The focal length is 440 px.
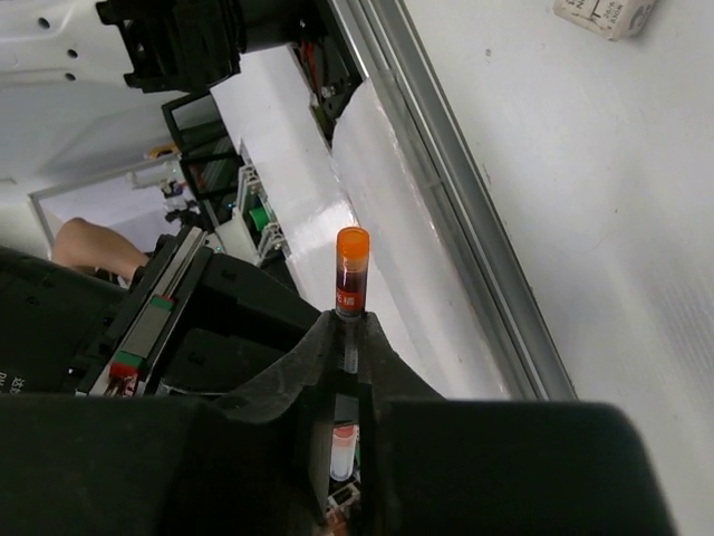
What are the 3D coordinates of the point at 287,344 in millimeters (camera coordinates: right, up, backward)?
(-29, -29, -162)

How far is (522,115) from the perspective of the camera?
22.3 cm

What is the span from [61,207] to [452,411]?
2994 mm

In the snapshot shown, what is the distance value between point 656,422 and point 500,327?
11.4cm

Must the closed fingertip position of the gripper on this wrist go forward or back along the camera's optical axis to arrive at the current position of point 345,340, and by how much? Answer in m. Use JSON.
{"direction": "back", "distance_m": 0.035}

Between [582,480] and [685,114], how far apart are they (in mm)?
177

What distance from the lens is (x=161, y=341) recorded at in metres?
0.13

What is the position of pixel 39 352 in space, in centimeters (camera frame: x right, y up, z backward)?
(-10.4, -2.8, -13.7)

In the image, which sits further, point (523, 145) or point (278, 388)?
point (523, 145)

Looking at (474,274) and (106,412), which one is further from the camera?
(474,274)

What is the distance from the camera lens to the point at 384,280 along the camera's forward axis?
0.46m

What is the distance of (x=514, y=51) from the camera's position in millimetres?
213

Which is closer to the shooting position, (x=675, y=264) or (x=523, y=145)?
(x=675, y=264)

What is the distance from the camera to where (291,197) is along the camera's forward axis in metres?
0.67

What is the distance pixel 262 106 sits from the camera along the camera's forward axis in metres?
0.62

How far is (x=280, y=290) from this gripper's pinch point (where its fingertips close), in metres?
0.03

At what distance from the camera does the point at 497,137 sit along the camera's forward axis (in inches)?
9.66

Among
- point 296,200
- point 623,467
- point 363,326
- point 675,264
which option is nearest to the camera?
point 623,467

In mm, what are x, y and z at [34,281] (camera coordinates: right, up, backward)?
(-114, -6, -148)

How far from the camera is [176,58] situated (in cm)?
32.2

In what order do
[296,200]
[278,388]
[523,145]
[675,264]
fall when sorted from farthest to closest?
[296,200], [523,145], [675,264], [278,388]

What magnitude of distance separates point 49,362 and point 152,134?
2549 mm

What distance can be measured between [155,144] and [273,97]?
2205 millimetres

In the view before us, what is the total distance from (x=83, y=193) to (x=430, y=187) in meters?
2.73

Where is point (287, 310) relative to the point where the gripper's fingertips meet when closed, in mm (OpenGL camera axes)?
(-24, 2, -13)

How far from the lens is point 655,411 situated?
0.22m

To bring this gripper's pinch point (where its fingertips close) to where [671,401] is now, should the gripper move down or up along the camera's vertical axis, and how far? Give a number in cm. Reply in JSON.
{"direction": "down", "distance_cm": 4.6}
